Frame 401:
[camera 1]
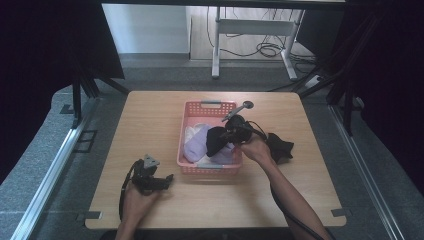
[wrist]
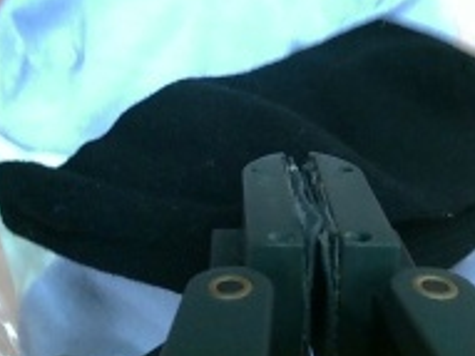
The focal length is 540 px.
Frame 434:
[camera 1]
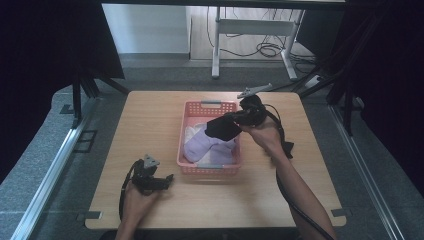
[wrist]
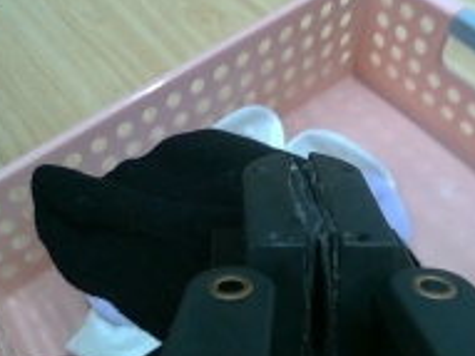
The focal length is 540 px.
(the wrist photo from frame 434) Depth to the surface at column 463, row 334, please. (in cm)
6.1
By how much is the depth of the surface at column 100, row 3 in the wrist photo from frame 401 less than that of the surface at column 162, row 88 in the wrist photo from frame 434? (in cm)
6.9
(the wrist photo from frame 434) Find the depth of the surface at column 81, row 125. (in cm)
26.5
